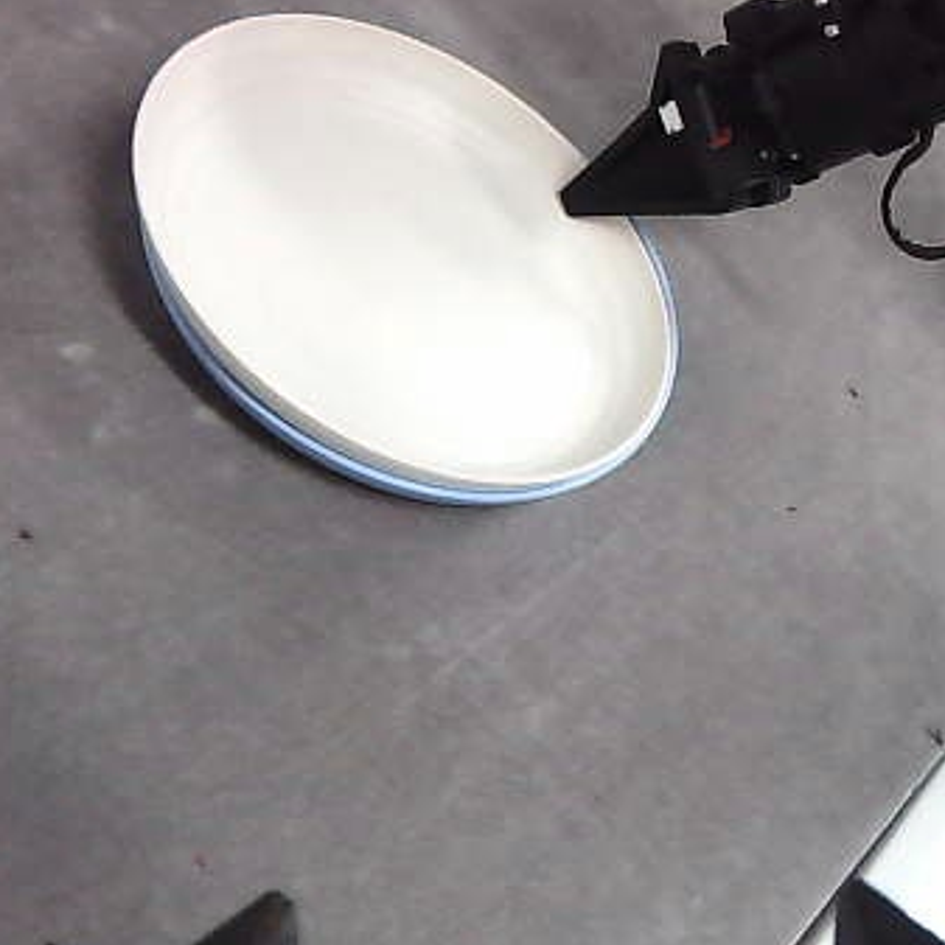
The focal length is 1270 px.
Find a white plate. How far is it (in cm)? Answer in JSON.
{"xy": [365, 245], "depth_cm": 47.8}
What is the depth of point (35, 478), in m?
0.383
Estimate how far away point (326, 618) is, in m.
0.407
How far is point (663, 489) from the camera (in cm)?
49.4
